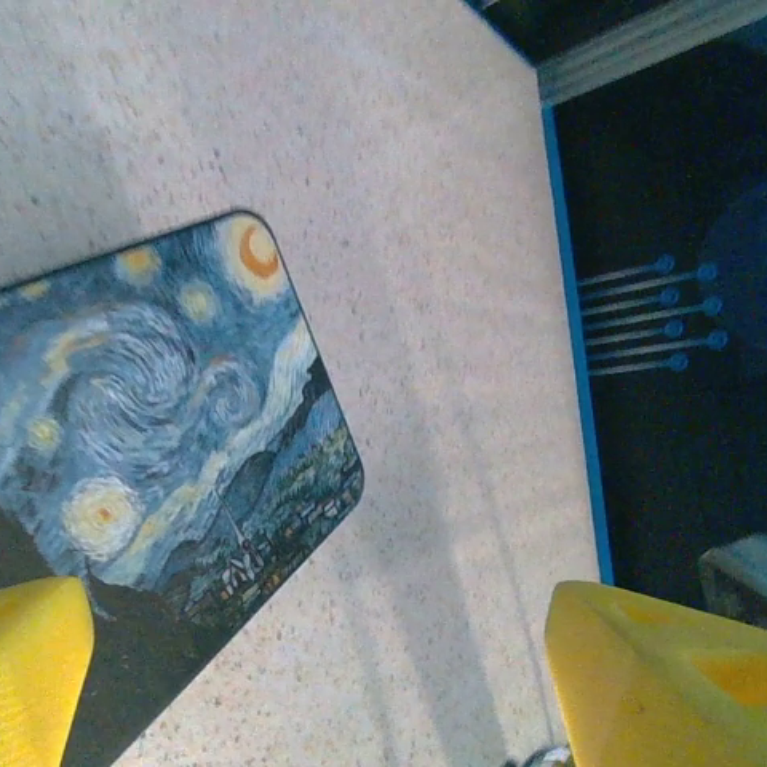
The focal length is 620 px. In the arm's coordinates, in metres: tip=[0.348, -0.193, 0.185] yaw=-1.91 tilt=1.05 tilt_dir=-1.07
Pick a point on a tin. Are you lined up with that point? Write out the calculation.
Tin: at (117, 449)
Going straight down, the gripper lands at: (22, 576)
Error right in the image ≈ 0.024 m
Error up in the image ≈ 0.035 m
Image right, in the arm's axes = (cos(yaw), sin(yaw)) = (cos(-1.91), sin(-1.91)) = (-0.333, -0.943)
Image up, in the arm's axes = (-sin(yaw), cos(yaw)) = (0.943, -0.333)
Move = error right × image right + error up × image up = 0.024 × (-0.333, -0.943) + 0.035 × (0.943, -0.333) = (0.025, -0.034) m
Goal = tip + move = (0.348, -0.193) + (0.025, -0.034) = (0.373, -0.227) m
Distance to move = √(0.025² + (-0.034)²) = 0.042 m
Lined up (within 0.02 m)? 0.042 ≥ 0.02, so no
